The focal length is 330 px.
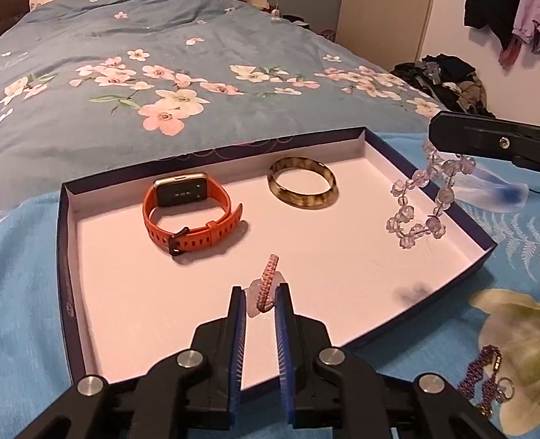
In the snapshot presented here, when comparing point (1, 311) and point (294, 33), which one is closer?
point (1, 311)

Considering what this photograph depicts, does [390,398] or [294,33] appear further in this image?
[294,33]

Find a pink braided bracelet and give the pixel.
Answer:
[268, 282]

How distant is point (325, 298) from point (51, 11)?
1.901m

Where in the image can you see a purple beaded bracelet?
(479, 374)

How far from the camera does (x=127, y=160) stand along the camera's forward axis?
399 millimetres

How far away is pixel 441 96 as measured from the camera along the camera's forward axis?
1.370m

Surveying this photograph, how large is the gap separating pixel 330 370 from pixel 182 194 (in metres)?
0.197

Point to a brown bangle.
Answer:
(303,188)

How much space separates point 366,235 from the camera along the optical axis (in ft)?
0.825

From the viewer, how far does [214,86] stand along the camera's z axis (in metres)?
0.616

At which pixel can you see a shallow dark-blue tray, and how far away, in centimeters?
[66, 241], 18.7 centimeters

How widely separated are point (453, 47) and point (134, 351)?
6.568 feet

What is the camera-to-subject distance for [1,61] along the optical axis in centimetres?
72.4

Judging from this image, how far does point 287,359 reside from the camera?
81mm

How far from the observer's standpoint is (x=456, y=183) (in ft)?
1.077

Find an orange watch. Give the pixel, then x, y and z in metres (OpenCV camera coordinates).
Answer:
(191,217), at (-0.060, -0.001, 0.243)

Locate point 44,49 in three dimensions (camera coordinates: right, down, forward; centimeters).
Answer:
(-67.6, -50.9, 70.5)

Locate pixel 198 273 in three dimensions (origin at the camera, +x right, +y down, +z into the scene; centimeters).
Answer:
(-4.7, 3.5, 20.8)

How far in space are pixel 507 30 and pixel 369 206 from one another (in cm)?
151.6

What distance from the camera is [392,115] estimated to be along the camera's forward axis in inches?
25.37

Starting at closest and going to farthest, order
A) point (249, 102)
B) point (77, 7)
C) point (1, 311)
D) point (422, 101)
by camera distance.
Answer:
point (1, 311)
point (249, 102)
point (422, 101)
point (77, 7)
